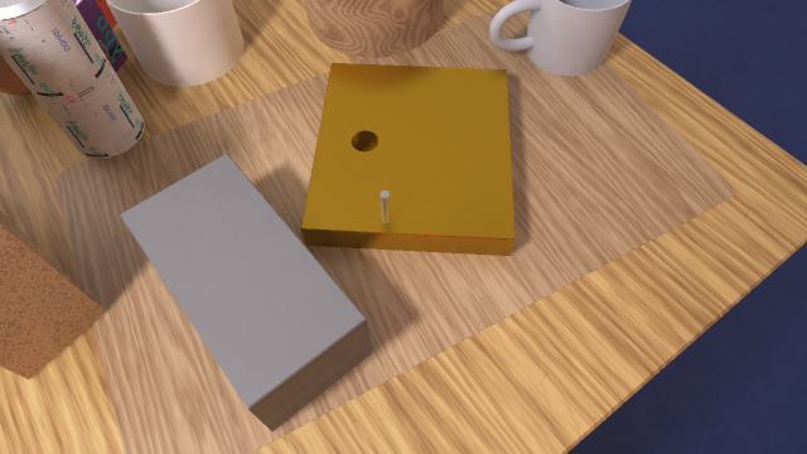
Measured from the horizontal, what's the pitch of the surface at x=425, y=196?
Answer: 0 deg
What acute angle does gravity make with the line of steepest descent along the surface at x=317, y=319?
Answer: 90 deg
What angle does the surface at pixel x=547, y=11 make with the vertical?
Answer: 1 deg
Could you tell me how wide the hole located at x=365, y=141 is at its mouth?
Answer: 2.0 centimeters
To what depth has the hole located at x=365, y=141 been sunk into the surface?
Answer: 1.9 centimeters
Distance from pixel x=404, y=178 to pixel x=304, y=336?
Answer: 14.2 centimeters
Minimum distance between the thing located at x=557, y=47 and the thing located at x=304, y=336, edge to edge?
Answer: 22.8 centimeters
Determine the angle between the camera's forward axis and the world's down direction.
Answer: 31 deg
